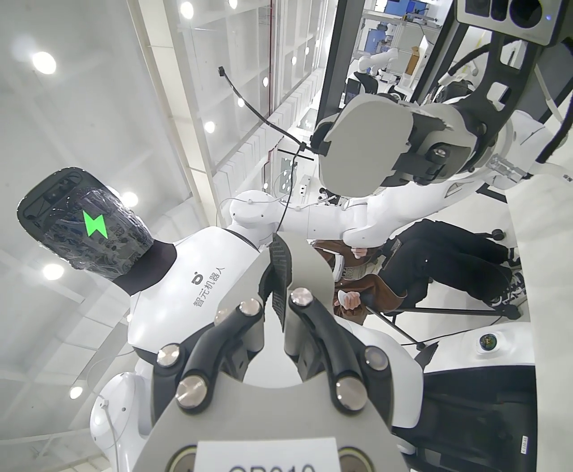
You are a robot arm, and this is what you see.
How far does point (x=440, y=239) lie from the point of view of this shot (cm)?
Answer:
approximately 81.0 cm
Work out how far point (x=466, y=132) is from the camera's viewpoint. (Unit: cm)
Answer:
approximately 13.9 cm
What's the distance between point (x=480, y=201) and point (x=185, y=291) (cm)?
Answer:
approximately 157.6 cm
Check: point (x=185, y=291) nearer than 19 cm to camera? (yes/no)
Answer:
no
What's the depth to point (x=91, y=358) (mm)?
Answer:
approximately 2568 mm
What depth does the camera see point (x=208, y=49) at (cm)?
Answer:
approximately 276.4 cm
